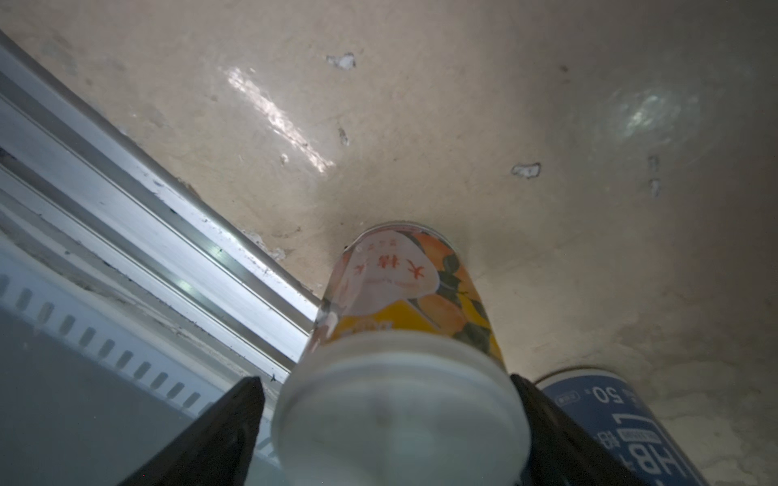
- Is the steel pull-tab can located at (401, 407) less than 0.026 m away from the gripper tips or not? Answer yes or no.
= No.
